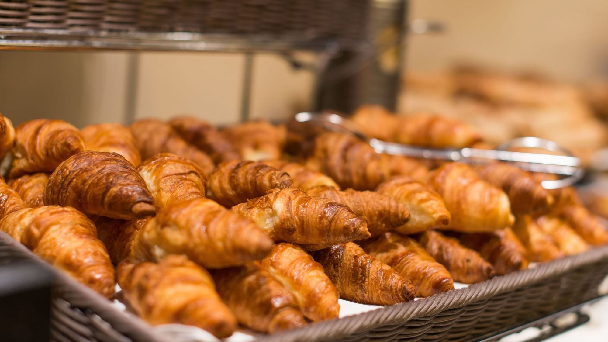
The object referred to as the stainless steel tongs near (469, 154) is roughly 24.5 cm long.
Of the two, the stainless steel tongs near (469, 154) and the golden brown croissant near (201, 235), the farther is the stainless steel tongs.
